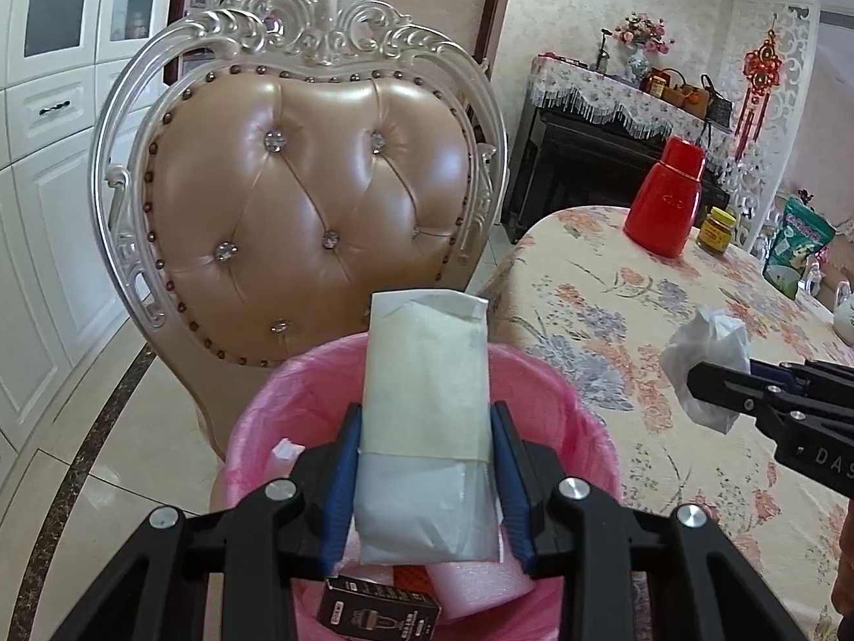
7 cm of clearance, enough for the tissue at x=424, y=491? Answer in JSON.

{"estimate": true}

